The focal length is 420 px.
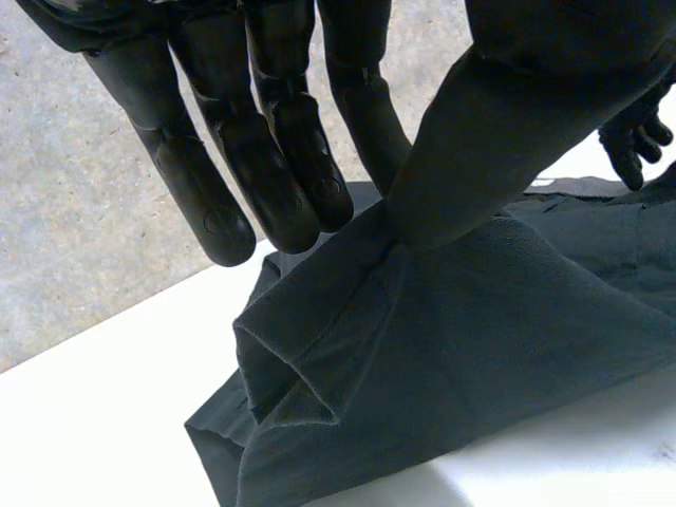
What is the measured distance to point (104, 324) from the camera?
652 mm

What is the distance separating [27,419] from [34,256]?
24.6 cm

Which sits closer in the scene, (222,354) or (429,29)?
(222,354)

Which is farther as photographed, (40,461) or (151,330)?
(151,330)

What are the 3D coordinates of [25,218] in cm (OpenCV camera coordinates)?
(-45.4, -5.7, 59.6)

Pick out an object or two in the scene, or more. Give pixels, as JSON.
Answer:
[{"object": "shorts", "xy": [444, 338]}]

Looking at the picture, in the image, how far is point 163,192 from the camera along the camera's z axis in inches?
26.27

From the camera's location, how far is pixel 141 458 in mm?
369

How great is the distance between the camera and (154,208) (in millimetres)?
666

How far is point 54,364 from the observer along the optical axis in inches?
23.04

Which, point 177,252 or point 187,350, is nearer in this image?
point 187,350

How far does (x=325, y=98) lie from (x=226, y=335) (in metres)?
0.467

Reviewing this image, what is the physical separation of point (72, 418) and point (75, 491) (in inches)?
4.76

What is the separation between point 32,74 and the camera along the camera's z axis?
56.8cm

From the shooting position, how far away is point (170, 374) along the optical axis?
472 millimetres

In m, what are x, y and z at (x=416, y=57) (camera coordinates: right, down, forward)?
(0.153, -0.392, 0.811)

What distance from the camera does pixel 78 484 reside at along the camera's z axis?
0.364m

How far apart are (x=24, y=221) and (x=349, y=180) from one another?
1.730 feet
